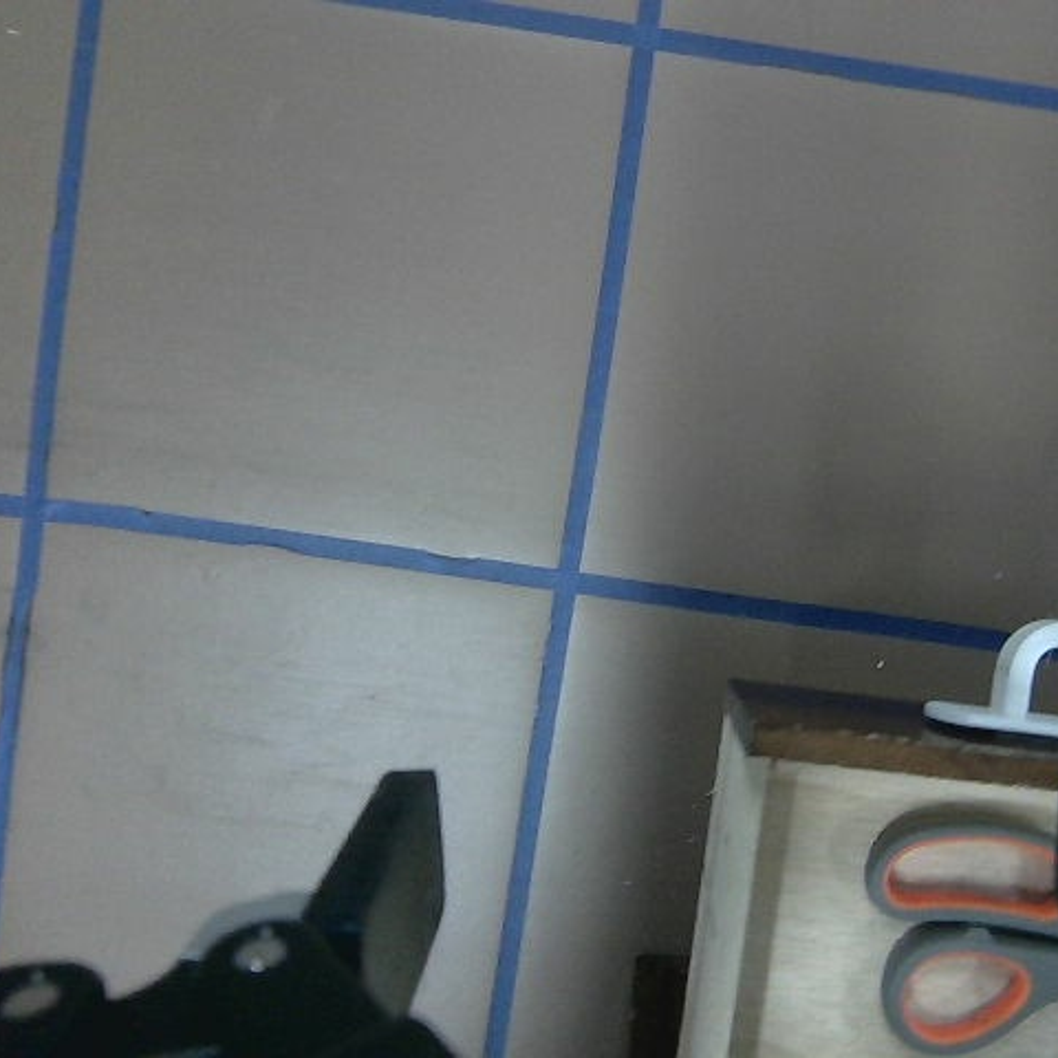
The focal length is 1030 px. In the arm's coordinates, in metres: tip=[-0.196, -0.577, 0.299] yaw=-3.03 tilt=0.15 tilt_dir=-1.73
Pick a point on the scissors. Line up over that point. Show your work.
Scissors: pixel (988, 957)
Spot straight below the gripper: (690, 569)
Gap right in the image ≈ 0.095 m
Gap up in the image ≈ -0.120 m
Image right, in the arm's axes = (cos(yaw), sin(yaw)) = (cos(-3.03), sin(-3.03)) = (-0.994, -0.111)
Image up, in the arm's axes = (-sin(yaw), cos(yaw)) = (0.111, -0.994)
Move = gap right · image right + gap up · image up = 0.095 · (-0.994, -0.111) + (-0.120) · (0.111, -0.994) = (-0.108, 0.109) m
Goal = tip + move = (-0.196, -0.577) + (-0.108, 0.109) = (-0.304, -0.468) m
Distance to move = √((-0.108)² + 0.109²) = 0.153 m
Lined up already (within 0.02 m)? 0.153 ≥ 0.02, so no
